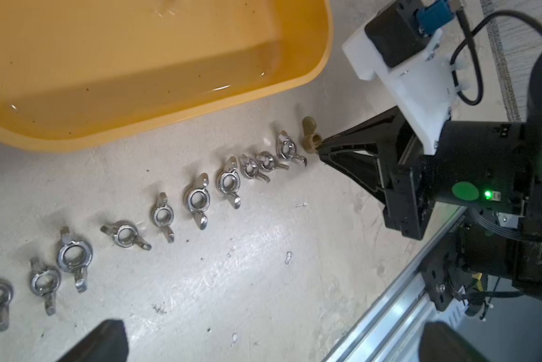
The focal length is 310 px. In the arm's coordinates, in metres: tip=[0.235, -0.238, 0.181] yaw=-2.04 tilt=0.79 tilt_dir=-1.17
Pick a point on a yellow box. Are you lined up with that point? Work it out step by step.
Yellow box: pixel (60, 55)
Going straight down, the gripper lands at: (157, 252)
Offset right in the image ~ -0.066 m
Offset up in the image ~ 0.127 m
Image right, in the arm's axes = (cos(yaw), sin(yaw)) = (cos(-2.04), sin(-2.04)) = (-0.452, -0.892)
Image up, in the arm's axes = (-sin(yaw), cos(yaw)) = (0.892, -0.452)
Move = offset right * image right + offset up * image up = -0.066 * (-0.452, -0.892) + 0.127 * (0.892, -0.452) = (0.143, 0.001) m
Target = tip + move = (0.235, -0.238) + (0.143, 0.001) = (0.378, -0.237) m
Length of the move = sqrt(0.143**2 + 0.001**2) = 0.143 m
Lined up (within 0.02 m)? 0.143 >= 0.02, so no
